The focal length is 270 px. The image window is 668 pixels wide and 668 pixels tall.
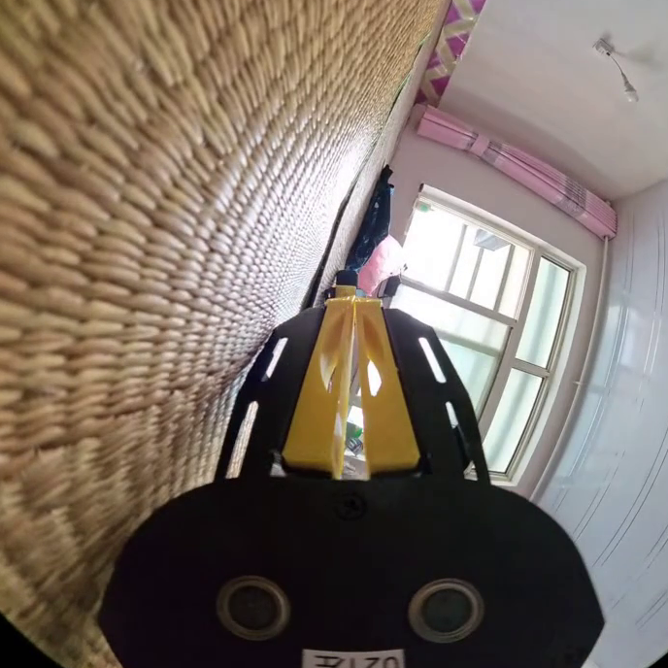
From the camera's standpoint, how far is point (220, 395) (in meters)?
0.15

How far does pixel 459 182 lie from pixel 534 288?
1184mm

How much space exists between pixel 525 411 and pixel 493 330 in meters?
0.89

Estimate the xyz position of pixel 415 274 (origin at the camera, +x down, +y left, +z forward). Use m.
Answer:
(-0.460, -0.632, 2.026)

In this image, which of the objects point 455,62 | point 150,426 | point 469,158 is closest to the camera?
point 150,426

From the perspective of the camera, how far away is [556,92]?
98.7 centimetres

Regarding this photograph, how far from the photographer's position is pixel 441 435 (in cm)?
6.8

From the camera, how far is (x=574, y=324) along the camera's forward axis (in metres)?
1.87

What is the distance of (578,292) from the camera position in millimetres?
1874

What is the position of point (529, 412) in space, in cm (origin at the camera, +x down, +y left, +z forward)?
(80.5, -181.9, 213.1)

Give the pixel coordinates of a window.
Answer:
(490, 327)

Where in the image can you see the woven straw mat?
[131,143]

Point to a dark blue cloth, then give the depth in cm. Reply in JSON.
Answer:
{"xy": [372, 225], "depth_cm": 99.5}

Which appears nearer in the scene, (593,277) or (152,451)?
(152,451)

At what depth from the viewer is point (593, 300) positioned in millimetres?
1820

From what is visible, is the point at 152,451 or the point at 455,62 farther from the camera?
the point at 455,62

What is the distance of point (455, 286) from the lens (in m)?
2.04

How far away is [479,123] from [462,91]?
356 mm

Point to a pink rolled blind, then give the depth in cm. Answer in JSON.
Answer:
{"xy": [520, 172], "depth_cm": 162.9}

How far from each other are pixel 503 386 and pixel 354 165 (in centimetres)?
238.4

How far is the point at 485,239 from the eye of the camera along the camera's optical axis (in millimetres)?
1998
